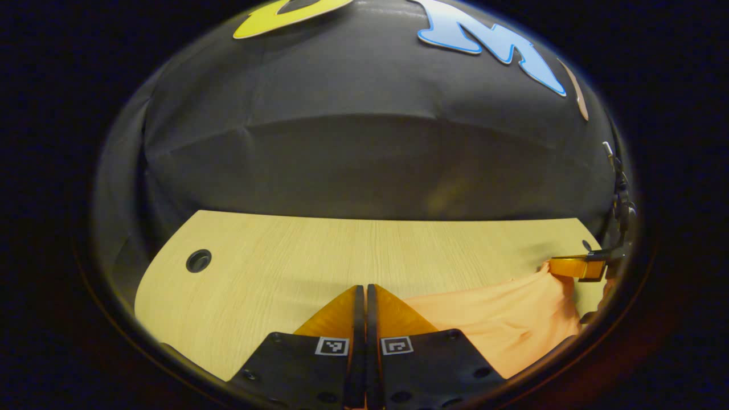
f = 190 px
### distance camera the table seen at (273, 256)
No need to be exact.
23 centimetres

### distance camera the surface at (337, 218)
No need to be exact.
33 centimetres

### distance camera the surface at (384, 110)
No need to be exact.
23 centimetres

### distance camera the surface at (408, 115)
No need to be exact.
23 centimetres

